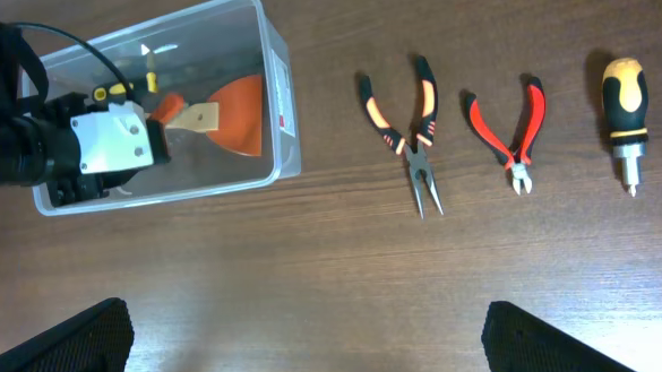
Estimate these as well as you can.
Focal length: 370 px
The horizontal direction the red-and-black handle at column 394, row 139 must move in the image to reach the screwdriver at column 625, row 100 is right.
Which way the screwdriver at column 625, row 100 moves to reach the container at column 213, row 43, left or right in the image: left.
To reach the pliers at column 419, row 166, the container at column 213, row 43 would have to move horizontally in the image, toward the right.
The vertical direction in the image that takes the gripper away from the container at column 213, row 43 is down.
